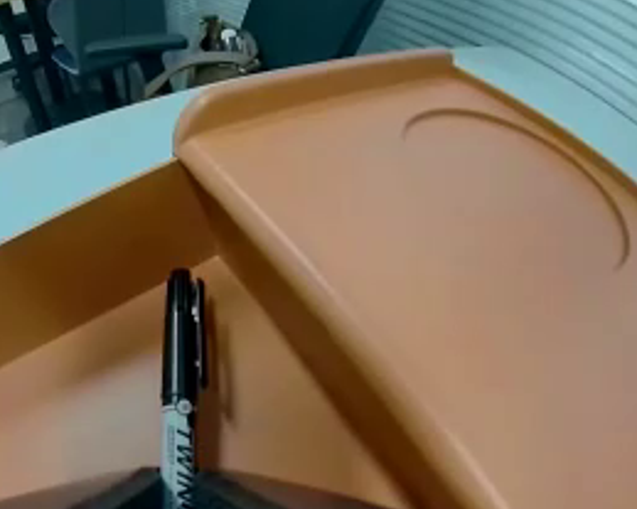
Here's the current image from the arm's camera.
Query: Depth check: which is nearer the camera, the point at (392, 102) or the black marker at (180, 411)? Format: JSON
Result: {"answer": "black marker at (180, 411)"}
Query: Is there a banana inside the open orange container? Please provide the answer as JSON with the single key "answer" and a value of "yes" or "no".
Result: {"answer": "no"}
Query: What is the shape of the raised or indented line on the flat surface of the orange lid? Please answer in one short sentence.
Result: The line is a curved arc.
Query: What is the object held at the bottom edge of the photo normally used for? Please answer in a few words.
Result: Writing or marking
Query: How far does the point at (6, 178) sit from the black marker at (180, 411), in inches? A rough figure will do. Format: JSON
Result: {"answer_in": 8}
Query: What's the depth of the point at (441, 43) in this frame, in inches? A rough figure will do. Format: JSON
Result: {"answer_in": 27}
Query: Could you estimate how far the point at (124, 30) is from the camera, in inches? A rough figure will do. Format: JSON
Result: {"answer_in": 44}
